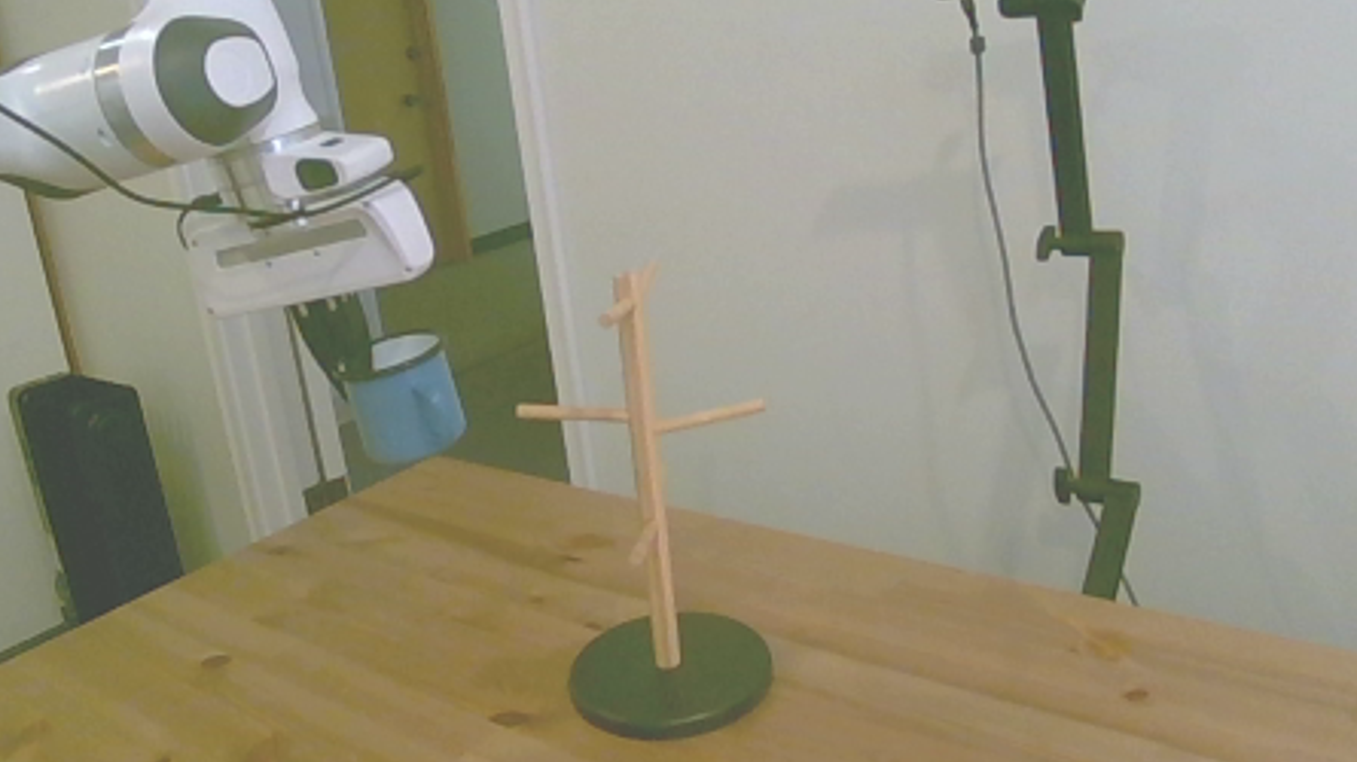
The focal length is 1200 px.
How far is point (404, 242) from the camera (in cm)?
86.3
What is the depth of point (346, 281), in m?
0.894
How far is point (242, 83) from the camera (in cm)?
78.8
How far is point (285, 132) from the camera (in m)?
0.857
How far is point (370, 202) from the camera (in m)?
0.854
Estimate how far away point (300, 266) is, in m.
0.902
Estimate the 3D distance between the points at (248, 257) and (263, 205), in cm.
7.0
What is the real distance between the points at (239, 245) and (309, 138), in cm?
10.9
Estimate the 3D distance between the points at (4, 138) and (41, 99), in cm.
3.6
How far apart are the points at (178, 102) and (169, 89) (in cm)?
0.9
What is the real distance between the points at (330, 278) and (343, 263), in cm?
1.8
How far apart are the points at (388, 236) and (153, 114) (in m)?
0.181
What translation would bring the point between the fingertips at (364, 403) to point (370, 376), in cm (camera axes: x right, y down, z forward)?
0.7, -2.2, -0.9
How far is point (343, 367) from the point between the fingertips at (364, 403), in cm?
3.6
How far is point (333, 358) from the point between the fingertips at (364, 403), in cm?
4.7
